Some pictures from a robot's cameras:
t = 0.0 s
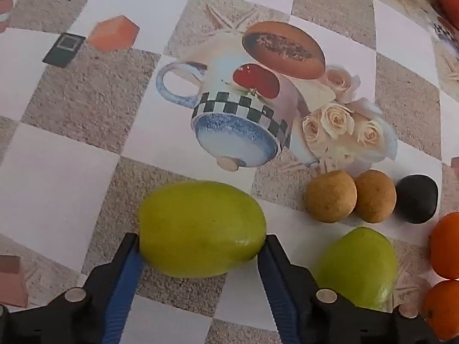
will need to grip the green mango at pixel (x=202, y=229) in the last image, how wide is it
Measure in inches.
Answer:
1.9 inches.
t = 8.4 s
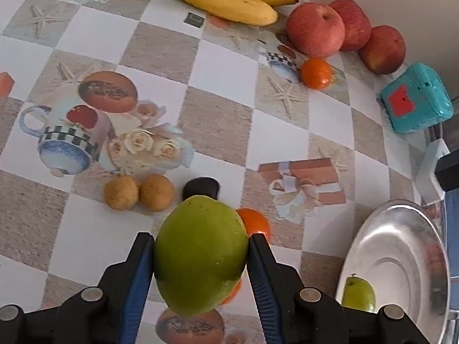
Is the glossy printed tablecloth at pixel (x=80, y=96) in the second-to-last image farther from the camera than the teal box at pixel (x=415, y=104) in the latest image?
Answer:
No.
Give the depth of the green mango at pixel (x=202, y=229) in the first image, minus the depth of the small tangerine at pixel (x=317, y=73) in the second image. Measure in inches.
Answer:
-7.2 inches.
